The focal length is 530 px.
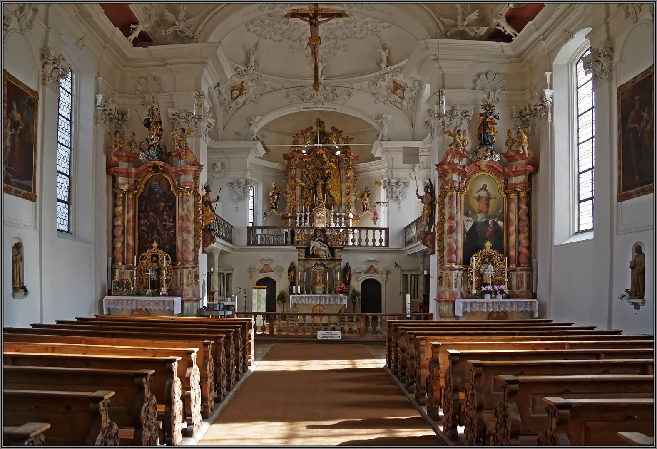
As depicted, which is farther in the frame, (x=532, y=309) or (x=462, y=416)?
(x=532, y=309)

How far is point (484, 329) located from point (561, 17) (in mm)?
7633

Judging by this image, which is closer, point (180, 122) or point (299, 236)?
point (180, 122)

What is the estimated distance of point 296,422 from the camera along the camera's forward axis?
6004 millimetres

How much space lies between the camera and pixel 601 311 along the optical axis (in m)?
10.0

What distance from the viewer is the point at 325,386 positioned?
809cm

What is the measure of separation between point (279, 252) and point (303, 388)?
13.9m

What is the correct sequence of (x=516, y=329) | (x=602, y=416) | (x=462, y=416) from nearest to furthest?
(x=602, y=416) → (x=462, y=416) → (x=516, y=329)

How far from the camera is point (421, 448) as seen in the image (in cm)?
442

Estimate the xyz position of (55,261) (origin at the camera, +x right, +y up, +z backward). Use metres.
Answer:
(-5.62, -0.76, -10.90)

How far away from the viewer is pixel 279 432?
557cm

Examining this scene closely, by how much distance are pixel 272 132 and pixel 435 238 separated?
514 inches

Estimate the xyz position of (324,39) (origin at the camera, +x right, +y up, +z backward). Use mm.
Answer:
(-131, 6830, -19562)

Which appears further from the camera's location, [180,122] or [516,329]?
[180,122]

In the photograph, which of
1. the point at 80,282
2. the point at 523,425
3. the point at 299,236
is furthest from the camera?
the point at 299,236

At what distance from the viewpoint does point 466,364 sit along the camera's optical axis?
5.70 m

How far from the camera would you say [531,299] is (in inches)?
506

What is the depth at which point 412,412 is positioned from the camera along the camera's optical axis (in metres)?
6.61

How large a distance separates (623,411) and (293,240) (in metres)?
18.9

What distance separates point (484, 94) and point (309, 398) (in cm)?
993

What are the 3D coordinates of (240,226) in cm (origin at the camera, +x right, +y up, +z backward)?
(-364, -9, -2181)

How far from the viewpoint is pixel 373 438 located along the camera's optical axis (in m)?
5.40

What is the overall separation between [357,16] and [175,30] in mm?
6512
